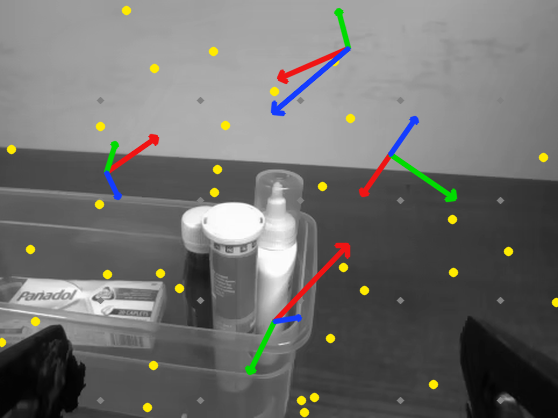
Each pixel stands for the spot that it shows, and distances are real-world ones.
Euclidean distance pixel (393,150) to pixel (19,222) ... 0.515 m.
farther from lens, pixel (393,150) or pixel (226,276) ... Pixel (393,150).
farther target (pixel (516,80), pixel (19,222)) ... Pixel (516,80).
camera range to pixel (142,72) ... 0.586 m.
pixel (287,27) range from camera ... 0.540 m.
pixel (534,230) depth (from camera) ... 0.476 m.
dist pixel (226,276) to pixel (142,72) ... 0.494 m.
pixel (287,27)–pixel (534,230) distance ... 0.416 m.
